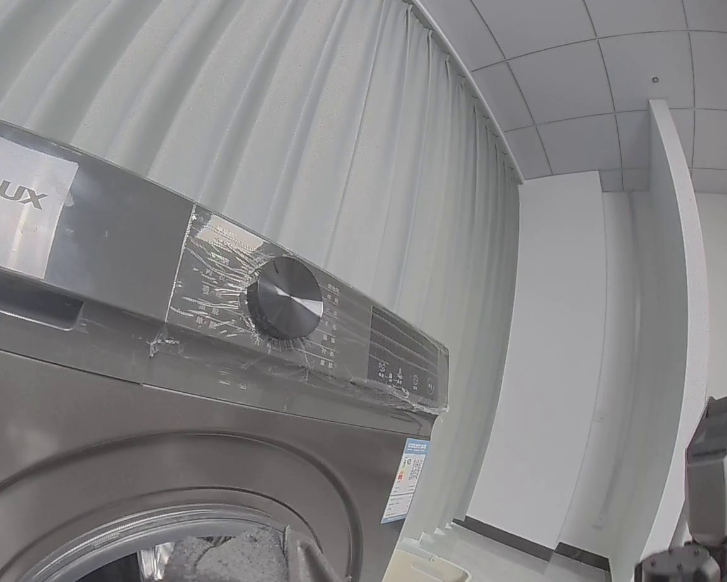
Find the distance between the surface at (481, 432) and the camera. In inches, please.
85 inches

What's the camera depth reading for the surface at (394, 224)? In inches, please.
53 inches

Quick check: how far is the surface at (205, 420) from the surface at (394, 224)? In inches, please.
48 inches

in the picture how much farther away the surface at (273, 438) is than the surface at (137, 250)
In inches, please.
3 inches

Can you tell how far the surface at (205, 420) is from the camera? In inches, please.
7 inches

